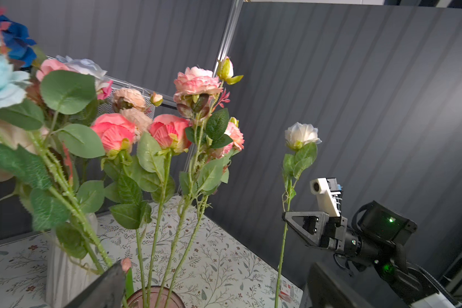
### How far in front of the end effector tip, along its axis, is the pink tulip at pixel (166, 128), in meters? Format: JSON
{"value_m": 0.242}

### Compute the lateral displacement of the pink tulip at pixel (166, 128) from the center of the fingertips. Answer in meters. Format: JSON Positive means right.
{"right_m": -0.078}

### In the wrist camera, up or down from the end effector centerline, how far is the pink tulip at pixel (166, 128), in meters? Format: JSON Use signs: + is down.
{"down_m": -0.002}

